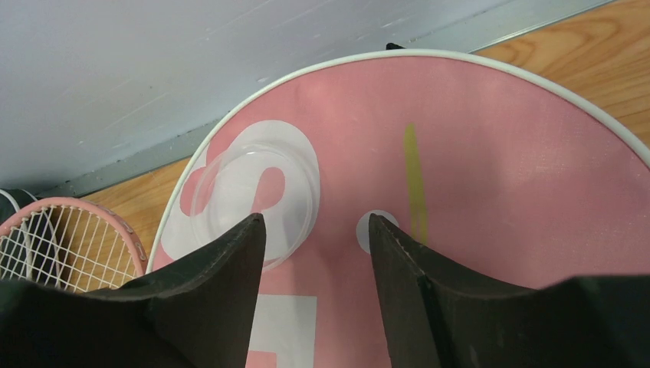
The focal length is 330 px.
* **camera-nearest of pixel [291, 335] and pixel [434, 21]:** pixel [291, 335]
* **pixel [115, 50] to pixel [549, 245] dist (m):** 0.22
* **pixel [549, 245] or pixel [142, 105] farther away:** pixel [142, 105]
